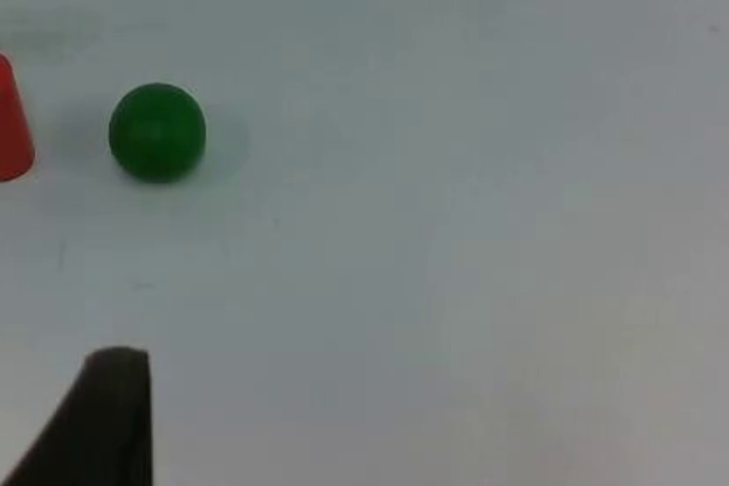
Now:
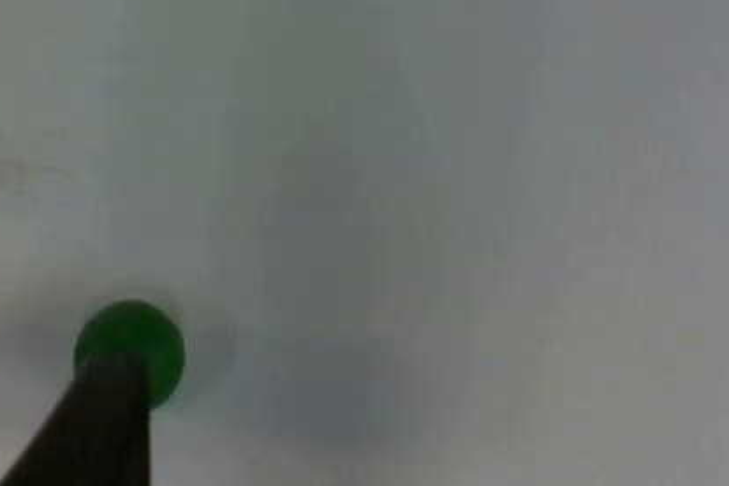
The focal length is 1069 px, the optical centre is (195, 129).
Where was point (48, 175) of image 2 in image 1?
[82, 38]
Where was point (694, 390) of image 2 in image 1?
[672, 141]
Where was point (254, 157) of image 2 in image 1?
[258, 15]
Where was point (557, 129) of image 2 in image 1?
out of view
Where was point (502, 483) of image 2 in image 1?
[508, 218]
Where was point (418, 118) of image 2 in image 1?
out of view
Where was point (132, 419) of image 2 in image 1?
on the gripper
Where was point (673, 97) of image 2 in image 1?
out of view
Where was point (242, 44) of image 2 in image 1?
out of view
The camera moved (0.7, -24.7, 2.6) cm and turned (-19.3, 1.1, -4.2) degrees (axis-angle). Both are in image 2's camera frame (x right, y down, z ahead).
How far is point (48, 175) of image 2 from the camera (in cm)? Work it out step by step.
Match in image 1: (82, 38)
Lens distortion: small
With the camera's turn undone = (82, 38) rotated by (19.3, -1.1, 4.2) degrees = (71, -361)
Disparity in y = -361 − 175 = -536 px
Pixels from centre = -361 − 129 = -490 px
Depth = (focal length × move down − pixels from centre × move ahead) / disparity = (1069 × (-24.7) − (-490) × 2.6) / (-536) = (-26404.3 − (-1274)) / (-536) = -25130.3 / (-536) = 46.9 cm
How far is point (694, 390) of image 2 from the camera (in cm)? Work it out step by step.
Match in image 1: (672, 141)
Lens distortion: small
With the camera's turn undone = (672, 141) rotated by (19.3, -1.1, 4.2) degrees = (682, -193)
Disparity in y = -193 − 390 = -583 px
Pixels from centre = -193 − 129 = -322 px
Depth = (focal length × move down − pixels from centre × move ahead) / disparity = (1069 × (-24.7) − (-322) × 2.6) / (-583) = (-26404.3 − (-837.2)) / (-583) = -25567.1 / (-583) = 43.9 cm
